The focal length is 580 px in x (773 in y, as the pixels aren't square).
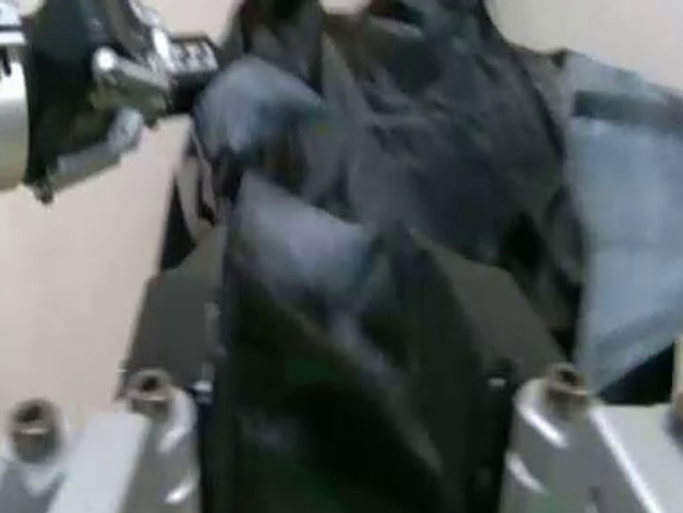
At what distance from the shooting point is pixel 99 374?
56.0 centimetres

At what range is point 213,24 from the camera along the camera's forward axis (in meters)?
0.469

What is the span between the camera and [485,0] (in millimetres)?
378

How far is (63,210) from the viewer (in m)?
0.541

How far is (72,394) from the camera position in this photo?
0.574 meters

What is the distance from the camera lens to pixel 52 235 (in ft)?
1.797

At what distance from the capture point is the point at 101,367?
0.558 m

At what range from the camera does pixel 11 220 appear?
0.560m

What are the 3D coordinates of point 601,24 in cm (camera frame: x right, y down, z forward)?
(16.4, -11.2, 40.1)

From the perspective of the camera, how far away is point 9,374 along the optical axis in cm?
59.3

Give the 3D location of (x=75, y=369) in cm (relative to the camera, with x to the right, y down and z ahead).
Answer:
(-27.5, 8.7, 56.6)
